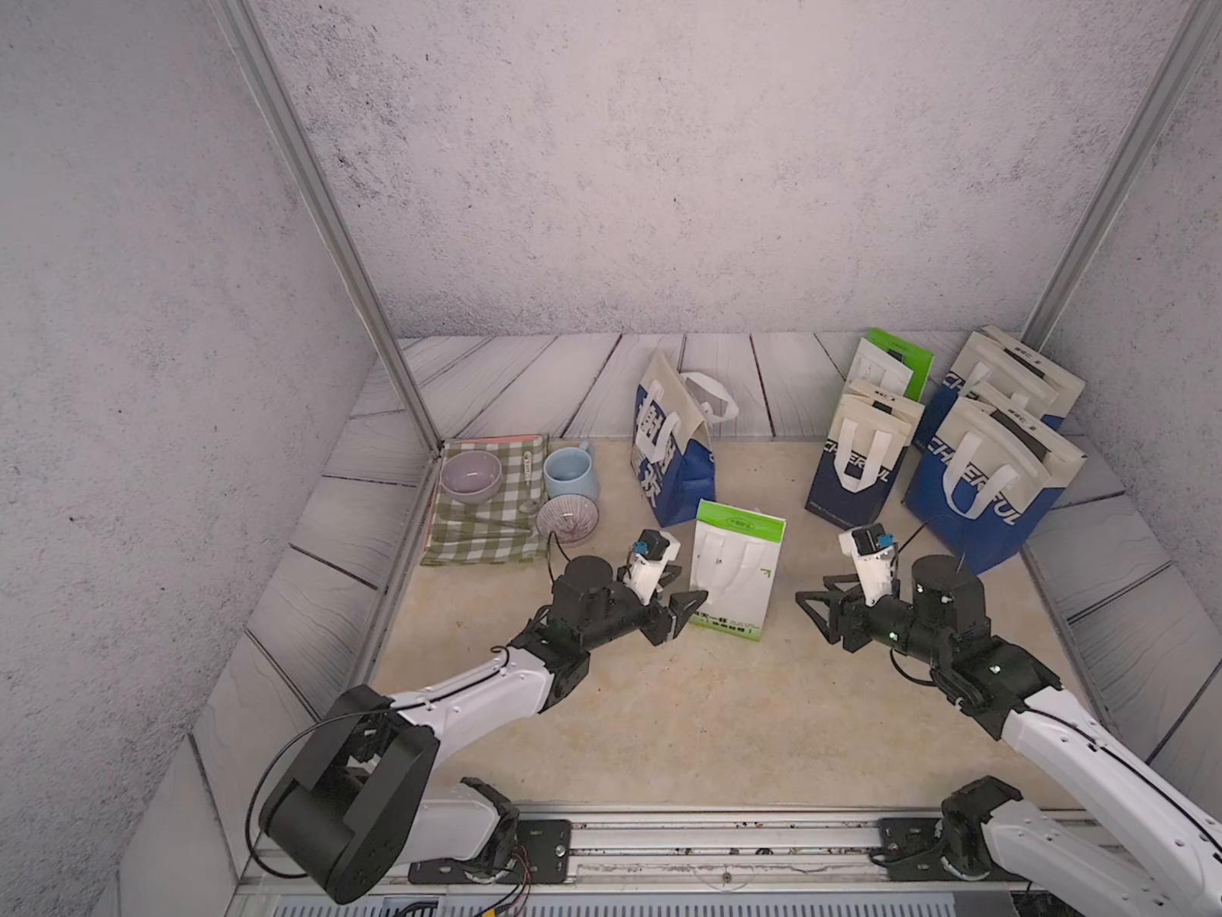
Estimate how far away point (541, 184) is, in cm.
88.0
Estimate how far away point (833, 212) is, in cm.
91.2
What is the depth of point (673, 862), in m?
0.739
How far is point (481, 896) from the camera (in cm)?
71.4
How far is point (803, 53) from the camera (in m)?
0.756
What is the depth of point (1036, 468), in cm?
84.8
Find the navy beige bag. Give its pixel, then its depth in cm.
(874, 422), 91.1 cm
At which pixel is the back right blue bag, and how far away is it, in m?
(979, 487), 0.946 m
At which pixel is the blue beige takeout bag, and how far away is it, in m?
(991, 357), 1.011 m
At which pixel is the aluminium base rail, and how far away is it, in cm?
(810, 850), 75.8 cm
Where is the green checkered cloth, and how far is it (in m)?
(502, 529), 1.087 m
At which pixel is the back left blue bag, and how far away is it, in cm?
(676, 413), 96.8 cm
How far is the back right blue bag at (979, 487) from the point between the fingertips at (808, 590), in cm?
38.6
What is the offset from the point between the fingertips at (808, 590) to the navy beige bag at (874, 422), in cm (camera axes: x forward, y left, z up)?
13.4, -13.5, 24.0
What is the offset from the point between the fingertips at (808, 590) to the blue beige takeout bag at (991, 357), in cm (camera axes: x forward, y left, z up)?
23.4, -37.5, 36.5
